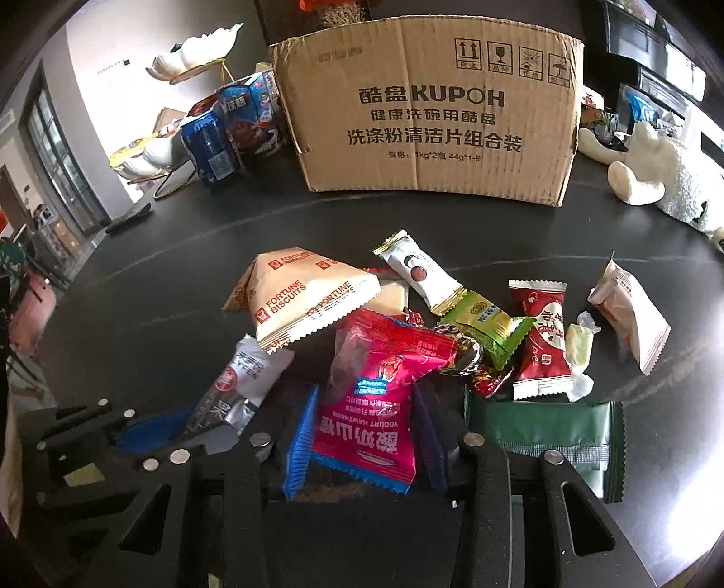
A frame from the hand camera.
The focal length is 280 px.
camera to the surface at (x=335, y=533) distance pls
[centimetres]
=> 9.3 centimetres
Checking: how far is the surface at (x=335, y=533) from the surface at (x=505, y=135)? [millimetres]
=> 258 millimetres
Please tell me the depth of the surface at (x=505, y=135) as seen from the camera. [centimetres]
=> 15.3 centimetres
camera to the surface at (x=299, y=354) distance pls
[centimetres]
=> 15.1 centimetres
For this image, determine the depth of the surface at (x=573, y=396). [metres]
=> 0.104 metres
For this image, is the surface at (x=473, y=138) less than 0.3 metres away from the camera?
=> yes
